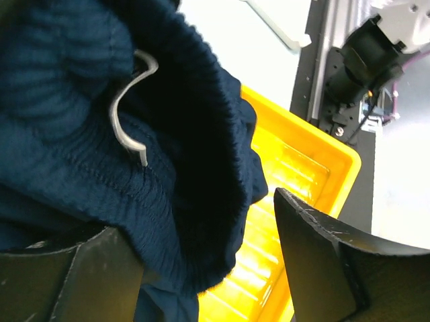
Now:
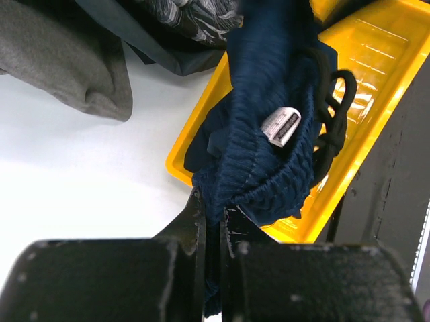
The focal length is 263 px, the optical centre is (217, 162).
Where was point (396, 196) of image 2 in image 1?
out of view
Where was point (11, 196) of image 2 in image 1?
out of view
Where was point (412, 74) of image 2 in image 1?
[338, 208]
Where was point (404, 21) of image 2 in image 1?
[325, 154]
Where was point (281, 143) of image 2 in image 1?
moved
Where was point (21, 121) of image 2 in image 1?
out of view
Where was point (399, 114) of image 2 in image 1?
hidden
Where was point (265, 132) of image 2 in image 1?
moved
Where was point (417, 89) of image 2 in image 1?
[340, 218]
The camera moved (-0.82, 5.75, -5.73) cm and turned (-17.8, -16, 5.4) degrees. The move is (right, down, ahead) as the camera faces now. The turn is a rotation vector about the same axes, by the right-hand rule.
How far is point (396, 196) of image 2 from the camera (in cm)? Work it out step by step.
Match in image 1: out of view, so can't triangulate
Depth ≈ 40.0 cm
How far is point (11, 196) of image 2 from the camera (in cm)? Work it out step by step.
Match in image 1: out of view, so can't triangulate
Depth ≈ 52.7 cm
